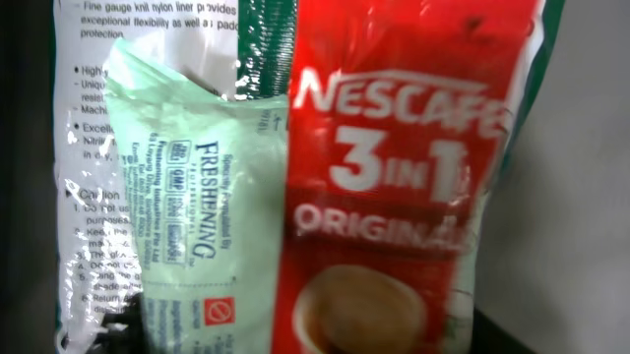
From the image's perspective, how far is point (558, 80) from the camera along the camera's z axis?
0.115m

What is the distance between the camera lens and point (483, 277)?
0.409 ft

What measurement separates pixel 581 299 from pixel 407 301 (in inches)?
4.39

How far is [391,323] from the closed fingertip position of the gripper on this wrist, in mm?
40

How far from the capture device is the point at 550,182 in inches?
4.70

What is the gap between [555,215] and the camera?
121 mm

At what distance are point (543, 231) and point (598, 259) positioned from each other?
0.023m

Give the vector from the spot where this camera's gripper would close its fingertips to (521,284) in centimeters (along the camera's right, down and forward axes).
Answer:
(8.1, 0.8, 2.9)

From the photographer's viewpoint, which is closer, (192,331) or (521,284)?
(192,331)

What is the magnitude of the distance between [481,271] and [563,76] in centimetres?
7.9

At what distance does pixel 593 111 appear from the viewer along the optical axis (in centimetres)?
11.6

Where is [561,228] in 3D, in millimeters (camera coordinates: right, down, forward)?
(94, 20, 121)

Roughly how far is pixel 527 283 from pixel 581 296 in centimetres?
2.1

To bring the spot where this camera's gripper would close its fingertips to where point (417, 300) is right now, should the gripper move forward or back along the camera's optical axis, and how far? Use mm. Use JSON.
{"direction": "back", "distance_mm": 38}

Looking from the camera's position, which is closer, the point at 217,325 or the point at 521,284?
the point at 217,325

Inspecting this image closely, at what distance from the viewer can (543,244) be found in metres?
0.122

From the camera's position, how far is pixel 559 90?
11.6 cm

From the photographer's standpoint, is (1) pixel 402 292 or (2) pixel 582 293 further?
(2) pixel 582 293

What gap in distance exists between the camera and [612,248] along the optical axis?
0.120 meters

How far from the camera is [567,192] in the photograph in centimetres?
11.9

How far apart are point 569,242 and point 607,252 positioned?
1.5 centimetres

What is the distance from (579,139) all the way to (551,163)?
0.013m

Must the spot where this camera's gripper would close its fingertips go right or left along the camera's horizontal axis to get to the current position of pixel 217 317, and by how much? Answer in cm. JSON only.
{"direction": "left", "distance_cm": 1.8}

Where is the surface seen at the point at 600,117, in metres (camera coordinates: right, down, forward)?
(0.104, -0.022, 0.116)

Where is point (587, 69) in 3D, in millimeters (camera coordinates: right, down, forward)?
(98, -39, 114)
